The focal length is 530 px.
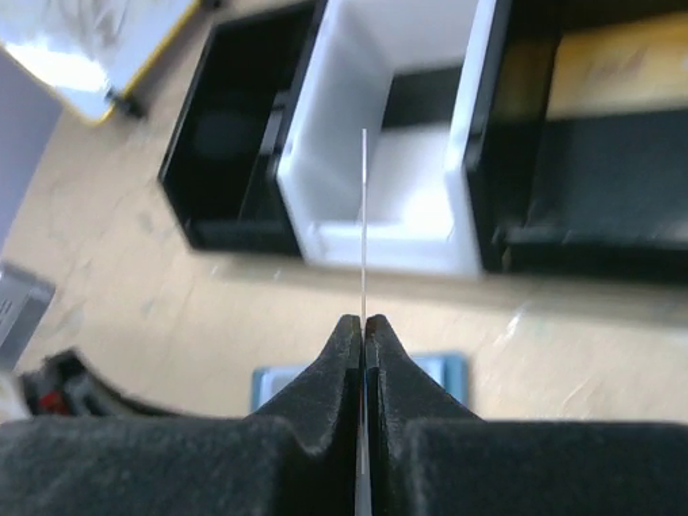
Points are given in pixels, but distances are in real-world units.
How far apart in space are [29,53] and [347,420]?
664 mm

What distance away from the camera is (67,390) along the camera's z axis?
9.73 inches

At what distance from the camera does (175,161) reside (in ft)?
1.315

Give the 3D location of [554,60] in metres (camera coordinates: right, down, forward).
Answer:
(0.132, -0.124, 0.328)

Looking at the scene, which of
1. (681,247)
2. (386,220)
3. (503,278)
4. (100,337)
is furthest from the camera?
(100,337)

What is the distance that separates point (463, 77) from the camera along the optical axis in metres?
0.271

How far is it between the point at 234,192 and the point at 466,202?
0.775 ft

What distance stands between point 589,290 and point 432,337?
0.092 meters

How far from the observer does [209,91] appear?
0.419m

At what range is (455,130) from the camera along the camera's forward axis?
10.34 inches

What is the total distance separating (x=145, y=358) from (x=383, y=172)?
255 millimetres

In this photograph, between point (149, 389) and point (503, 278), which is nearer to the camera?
point (503, 278)

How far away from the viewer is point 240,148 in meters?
0.447

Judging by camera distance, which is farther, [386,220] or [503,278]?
[386,220]

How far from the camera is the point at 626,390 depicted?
0.249 meters

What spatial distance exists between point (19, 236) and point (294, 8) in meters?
0.473

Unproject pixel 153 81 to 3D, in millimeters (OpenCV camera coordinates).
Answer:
(-209, -193, 595)

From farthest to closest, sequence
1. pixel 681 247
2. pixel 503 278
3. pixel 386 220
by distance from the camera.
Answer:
1. pixel 386 220
2. pixel 503 278
3. pixel 681 247

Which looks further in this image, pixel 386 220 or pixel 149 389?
pixel 149 389

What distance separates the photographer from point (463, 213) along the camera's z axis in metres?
0.267

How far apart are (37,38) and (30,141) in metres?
0.190

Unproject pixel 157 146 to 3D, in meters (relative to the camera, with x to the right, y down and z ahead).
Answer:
(-0.188, -0.112, 0.548)

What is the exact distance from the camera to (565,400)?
0.263m
